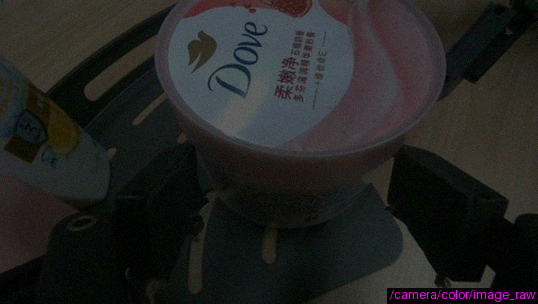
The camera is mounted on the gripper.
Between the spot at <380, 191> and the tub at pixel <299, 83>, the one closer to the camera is the tub at pixel <299, 83>.
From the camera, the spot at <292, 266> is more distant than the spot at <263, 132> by 0.073 meters.
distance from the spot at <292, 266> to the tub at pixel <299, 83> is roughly 0.103 meters
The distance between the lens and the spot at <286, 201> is 0.087 meters.
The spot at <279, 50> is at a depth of 0.079 meters.
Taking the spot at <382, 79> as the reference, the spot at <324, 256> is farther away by 0.067 meters.
